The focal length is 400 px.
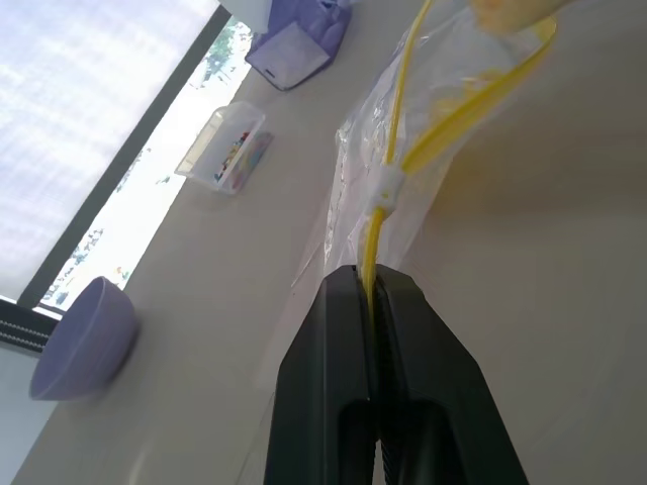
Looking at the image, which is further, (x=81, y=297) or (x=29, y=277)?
(x=29, y=277)

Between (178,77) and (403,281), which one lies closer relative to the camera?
(403,281)

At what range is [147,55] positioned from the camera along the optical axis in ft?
2.566

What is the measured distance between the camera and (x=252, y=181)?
43.5 centimetres

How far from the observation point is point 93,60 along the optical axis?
28.75 inches

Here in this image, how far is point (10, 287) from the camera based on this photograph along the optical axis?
0.698 meters

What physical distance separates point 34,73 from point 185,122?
0.897ft

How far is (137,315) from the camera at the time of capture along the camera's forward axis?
0.478 m

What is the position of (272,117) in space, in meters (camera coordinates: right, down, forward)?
(-0.063, -0.162, 0.494)

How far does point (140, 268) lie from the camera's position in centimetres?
58.3

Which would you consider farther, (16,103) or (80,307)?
(16,103)

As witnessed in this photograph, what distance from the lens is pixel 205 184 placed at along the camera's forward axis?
466mm

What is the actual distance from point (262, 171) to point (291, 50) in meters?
0.159

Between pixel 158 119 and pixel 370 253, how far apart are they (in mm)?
838

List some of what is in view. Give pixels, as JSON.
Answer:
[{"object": "clear plastic bag", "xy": [405, 163]}]

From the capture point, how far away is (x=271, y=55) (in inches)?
18.92

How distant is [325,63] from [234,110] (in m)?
0.133

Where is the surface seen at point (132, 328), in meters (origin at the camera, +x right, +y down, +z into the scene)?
(-0.213, 0.092, 0.443)
